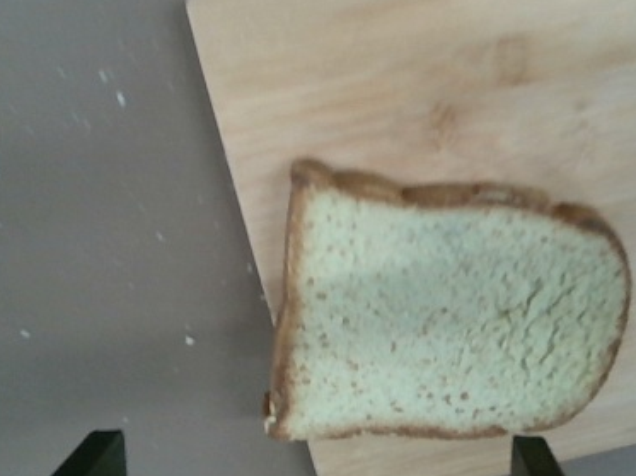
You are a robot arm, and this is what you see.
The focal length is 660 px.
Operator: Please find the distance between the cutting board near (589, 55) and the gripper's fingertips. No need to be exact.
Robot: Approximately 172 millimetres
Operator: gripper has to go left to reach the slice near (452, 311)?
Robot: No
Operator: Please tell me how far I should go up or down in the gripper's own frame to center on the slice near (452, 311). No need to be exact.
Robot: 8 millimetres up
